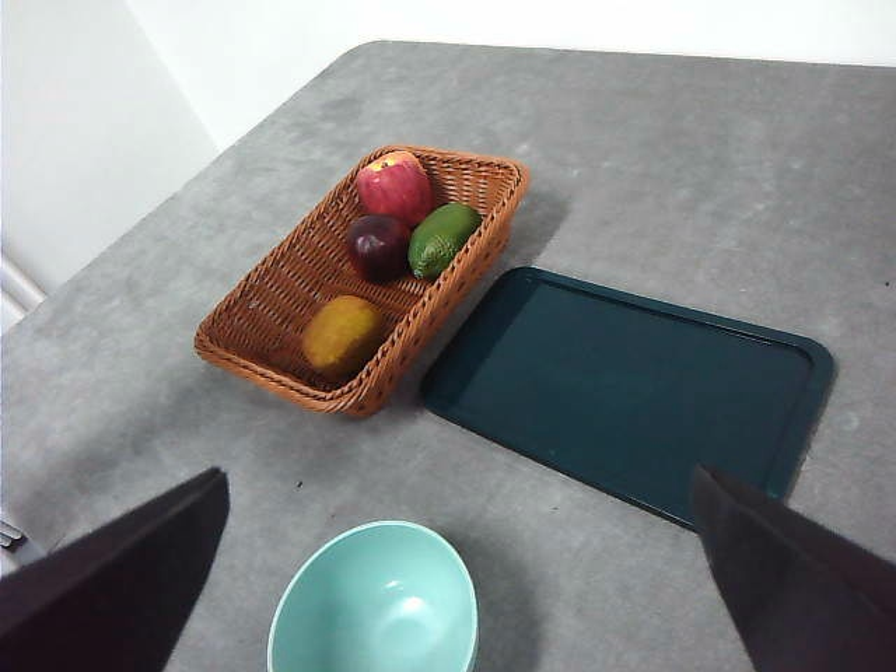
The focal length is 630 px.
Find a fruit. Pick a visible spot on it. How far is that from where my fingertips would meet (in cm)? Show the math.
Where the fingertips would meet: pixel (464, 486), depth ≈ 12.3 cm
Fruit: pixel (342, 331), depth ≈ 50.0 cm
Ahead = object depth - fingertip depth = 50.0 - 12.3 = 37.7 cm
Right of the fingertips ≈ -9.4 cm
Down from the fingertips ≈ -3.2 cm
Total distance = √(ahead² + right² + down²) = √(37.7² + (-9.4)² + (-3.2)²) = 39.0 cm
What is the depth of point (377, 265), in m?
0.556
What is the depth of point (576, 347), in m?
0.491
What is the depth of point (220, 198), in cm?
79.3
